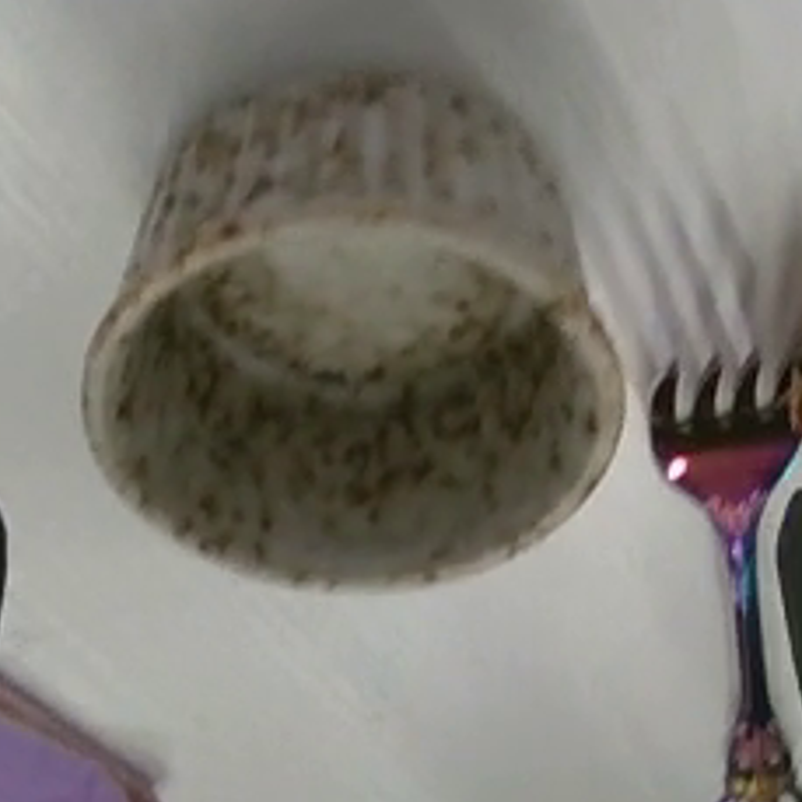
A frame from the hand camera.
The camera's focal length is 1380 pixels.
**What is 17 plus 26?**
43

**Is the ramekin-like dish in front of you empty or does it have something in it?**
It is empty.

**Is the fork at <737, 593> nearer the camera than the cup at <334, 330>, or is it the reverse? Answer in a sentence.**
In the comparison between the fork at <737, 593> and the cup at <334, 330>, the closer to the camera is the cup.

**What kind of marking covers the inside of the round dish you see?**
It is covered in dark brown speckles.

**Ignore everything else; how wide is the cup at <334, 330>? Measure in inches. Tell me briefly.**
For the cup at <334, 330>, the width is 2.7 inches.

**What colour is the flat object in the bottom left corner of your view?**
It is purple with a brownish edge.

